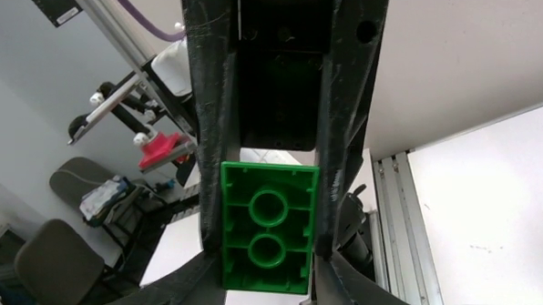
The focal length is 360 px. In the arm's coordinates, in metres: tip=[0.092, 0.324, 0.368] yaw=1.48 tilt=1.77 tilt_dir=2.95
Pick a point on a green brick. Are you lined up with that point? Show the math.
Green brick: at (268, 198)
Going straight down, the gripper lands at: (270, 248)
Gap right in the picture ≈ 0.016 m
Gap up in the picture ≈ -0.008 m (measured in the arm's xy plane; from this camera angle, the point appears above the landing spot)
Picture right, in the arm's axes = (cos(yaw), sin(yaw)) = (cos(1.48), sin(1.48)) = (0.091, 0.996)
Picture up, in the arm's axes = (-sin(yaw), cos(yaw)) = (-0.996, 0.091)
Move = gap right * picture right + gap up * picture up = 0.016 * (0.091, 0.996) + (-0.008) * (-0.996, 0.091) = (0.009, 0.015) m
Target = tip + move = (0.092, 0.324) + (0.009, 0.015) = (0.101, 0.339) m
Distance to move = sqrt(0.009^2 + 0.015^2) = 0.017 m
Lined up (within 0.02 m)? 0.017 < 0.02, so yes
